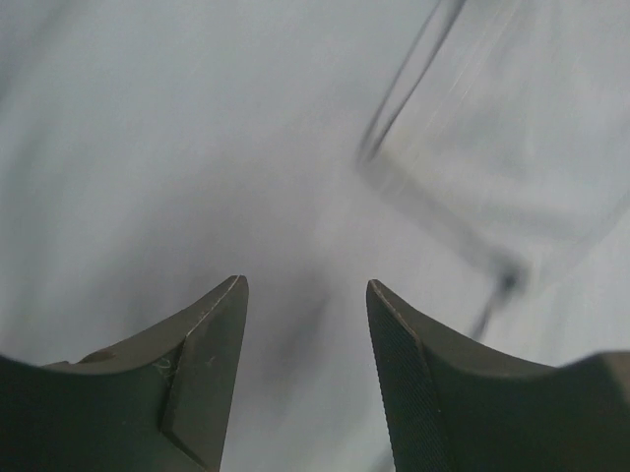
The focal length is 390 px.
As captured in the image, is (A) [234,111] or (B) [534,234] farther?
(B) [534,234]

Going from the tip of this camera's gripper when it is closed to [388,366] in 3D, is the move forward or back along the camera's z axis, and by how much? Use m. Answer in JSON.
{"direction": "back", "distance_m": 0.044}

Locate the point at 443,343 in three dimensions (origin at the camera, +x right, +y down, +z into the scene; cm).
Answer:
(3.0, 2.3, 8.4)

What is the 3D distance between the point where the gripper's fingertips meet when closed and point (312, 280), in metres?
0.02

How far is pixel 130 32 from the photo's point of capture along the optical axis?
0.15 m

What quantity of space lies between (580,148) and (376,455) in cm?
18.9

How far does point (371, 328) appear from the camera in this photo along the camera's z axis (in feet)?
0.43

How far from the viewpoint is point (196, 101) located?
0.15 meters

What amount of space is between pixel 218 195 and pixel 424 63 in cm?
11.1

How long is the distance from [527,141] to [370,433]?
0.16 m

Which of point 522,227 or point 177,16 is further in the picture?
point 522,227

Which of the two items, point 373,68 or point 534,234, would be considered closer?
point 373,68

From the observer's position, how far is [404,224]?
18.0 cm

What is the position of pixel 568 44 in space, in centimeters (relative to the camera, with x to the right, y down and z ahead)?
(13.3, -9.9, 19.4)

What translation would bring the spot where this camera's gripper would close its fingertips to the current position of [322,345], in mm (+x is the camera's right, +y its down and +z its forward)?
(8, 30, 25)

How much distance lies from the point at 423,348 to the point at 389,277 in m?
0.10

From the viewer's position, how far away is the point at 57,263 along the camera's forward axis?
146 mm

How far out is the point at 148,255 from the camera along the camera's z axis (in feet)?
0.51

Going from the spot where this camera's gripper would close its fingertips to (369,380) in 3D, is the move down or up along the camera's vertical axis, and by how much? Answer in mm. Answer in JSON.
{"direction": "down", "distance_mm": 48}

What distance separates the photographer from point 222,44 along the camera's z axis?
0.505 ft

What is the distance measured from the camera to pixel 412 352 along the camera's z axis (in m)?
0.08

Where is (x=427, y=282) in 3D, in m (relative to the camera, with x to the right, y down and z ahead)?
(0.058, 0.021, 0.185)

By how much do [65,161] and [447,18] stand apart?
0.17 metres

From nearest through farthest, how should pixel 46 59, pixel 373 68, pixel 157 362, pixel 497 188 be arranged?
pixel 157 362 < pixel 46 59 < pixel 373 68 < pixel 497 188

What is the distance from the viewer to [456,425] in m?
0.06

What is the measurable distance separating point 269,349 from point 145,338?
0.293ft

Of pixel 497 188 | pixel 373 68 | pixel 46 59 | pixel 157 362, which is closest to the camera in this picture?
pixel 157 362
